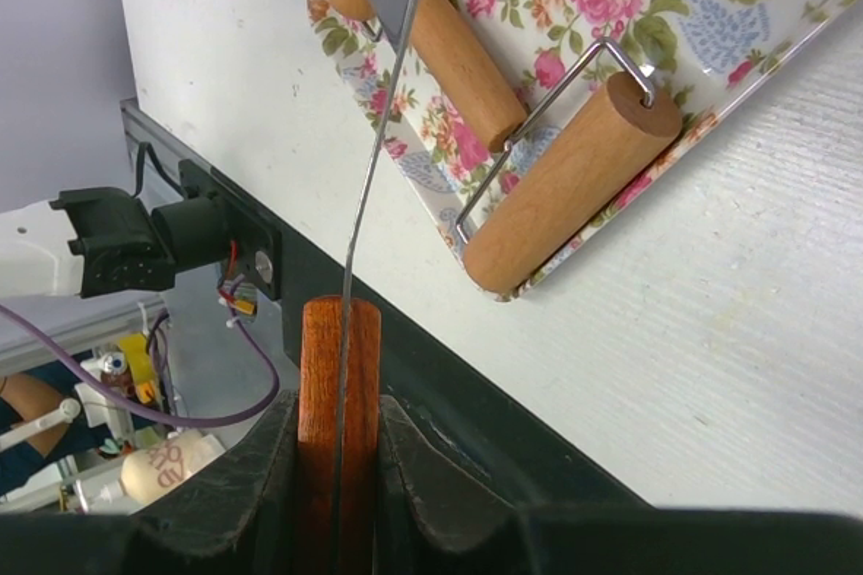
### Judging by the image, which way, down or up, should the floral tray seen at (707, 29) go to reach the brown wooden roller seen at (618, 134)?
down

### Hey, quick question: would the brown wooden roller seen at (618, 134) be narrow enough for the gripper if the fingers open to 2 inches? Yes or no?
yes

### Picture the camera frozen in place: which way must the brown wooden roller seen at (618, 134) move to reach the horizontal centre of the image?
left

